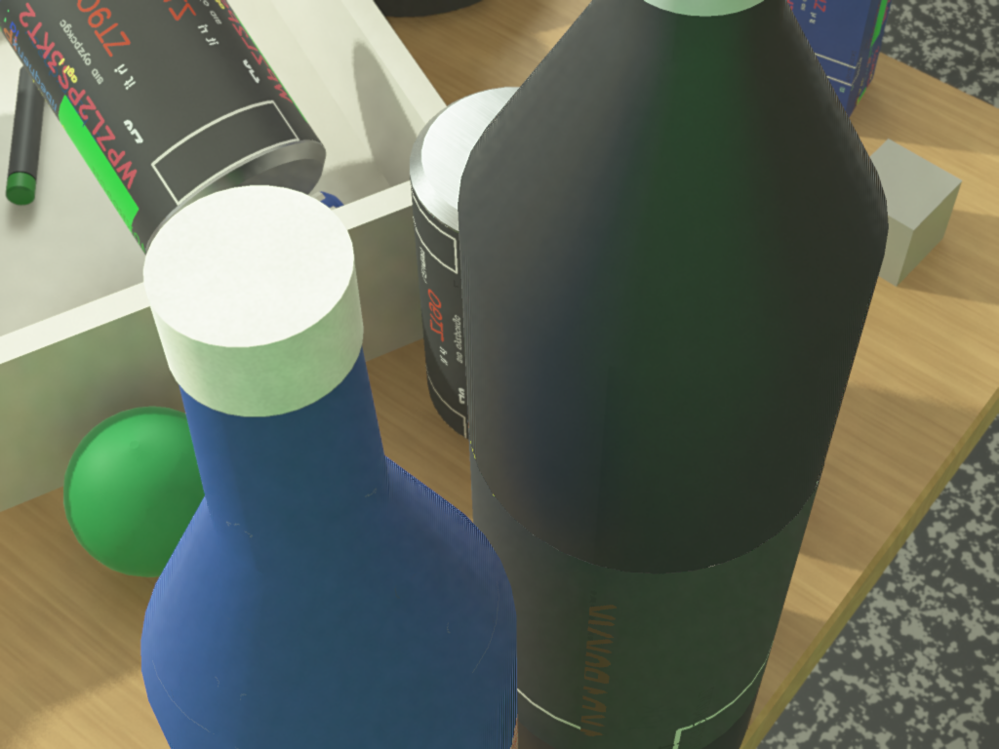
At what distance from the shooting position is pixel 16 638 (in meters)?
0.52

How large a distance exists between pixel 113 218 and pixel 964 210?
13.42 inches

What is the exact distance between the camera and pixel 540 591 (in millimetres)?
384

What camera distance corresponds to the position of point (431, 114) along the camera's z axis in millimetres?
558

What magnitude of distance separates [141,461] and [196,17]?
0.16 metres

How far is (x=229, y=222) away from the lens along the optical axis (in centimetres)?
22.9

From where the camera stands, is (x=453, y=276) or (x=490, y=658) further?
(x=453, y=276)

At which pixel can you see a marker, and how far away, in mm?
(24, 141), 637 mm

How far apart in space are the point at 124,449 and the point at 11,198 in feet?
0.58

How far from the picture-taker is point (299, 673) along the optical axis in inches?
10.93

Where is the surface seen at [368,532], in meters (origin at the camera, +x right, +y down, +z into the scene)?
(-0.022, 0.027, 0.267)

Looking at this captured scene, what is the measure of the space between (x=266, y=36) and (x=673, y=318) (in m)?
0.44

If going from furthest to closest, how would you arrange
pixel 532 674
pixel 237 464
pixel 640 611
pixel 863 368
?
1. pixel 863 368
2. pixel 532 674
3. pixel 640 611
4. pixel 237 464

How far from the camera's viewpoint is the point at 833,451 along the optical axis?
1.844ft

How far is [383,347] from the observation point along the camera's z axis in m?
0.59

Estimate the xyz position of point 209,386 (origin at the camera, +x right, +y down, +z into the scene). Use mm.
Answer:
(-42, 2, 225)

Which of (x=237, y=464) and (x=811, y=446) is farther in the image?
(x=811, y=446)

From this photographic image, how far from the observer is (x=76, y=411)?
530 mm
